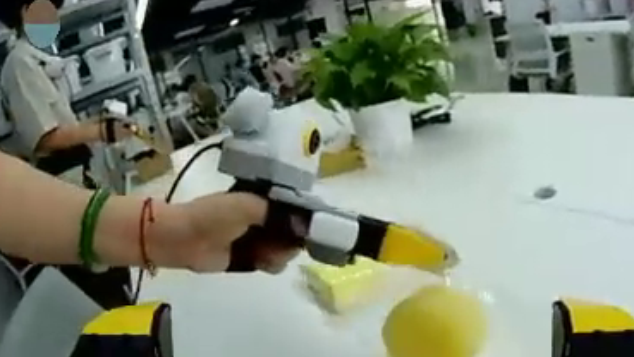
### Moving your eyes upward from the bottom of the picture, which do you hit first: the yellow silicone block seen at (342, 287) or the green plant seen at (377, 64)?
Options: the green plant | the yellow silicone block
the yellow silicone block

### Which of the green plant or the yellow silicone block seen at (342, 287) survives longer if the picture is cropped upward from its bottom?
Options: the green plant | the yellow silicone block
the green plant

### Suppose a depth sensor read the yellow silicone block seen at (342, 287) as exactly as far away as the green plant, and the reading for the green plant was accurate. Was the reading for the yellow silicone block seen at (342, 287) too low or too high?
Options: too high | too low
too high

